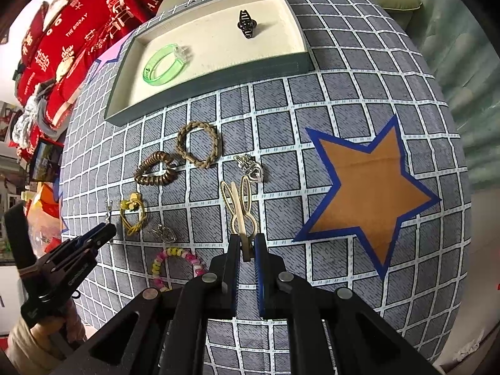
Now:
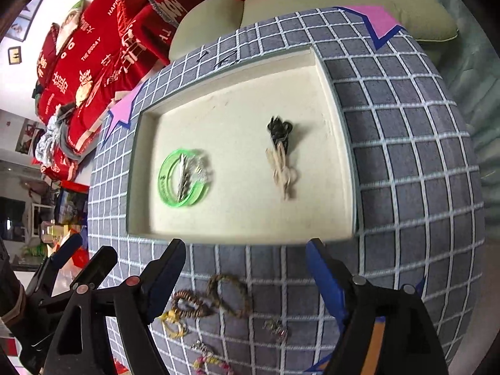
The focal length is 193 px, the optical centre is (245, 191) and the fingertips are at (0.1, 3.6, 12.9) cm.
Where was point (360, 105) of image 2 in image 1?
[309, 13]
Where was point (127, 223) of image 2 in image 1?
[106, 111]
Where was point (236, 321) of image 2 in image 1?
[204, 175]
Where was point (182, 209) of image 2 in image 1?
[162, 84]
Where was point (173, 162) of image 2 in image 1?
[157, 60]
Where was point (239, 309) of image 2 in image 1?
[207, 155]
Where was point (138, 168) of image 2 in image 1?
[126, 71]
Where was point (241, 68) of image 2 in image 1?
out of view
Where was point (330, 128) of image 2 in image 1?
[285, 21]
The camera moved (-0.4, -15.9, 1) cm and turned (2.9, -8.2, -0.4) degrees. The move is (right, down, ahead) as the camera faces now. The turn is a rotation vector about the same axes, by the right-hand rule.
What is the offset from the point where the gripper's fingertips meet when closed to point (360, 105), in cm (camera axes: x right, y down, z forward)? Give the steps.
Match in image 1: (309, 13)
Lens distortion: too large to triangulate
Estimated depth ~ 16.8 cm
Right of the camera ~ 12.6 cm
Down from the camera ~ -9.5 cm
From the fingertips = (right, down, depth) - fingertips = (12.6, -9.5, 16.8) - (0.1, 3.6, 12.9) = (12.5, -13.1, 3.9) cm
Between the fingers? no
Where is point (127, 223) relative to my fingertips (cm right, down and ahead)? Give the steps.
Match in image 1: (106, 111)
Lens distortion: too large to triangulate
Estimated depth ~ 24.3 cm
Right of the camera ~ -17.4 cm
Down from the camera ~ 4.6 cm
From the fingertips = (right, down, depth) - fingertips = (-17.4, 4.6, 24.3) - (0.1, 3.6, 12.9) = (-17.5, 1.0, 11.4) cm
Between the fingers? no
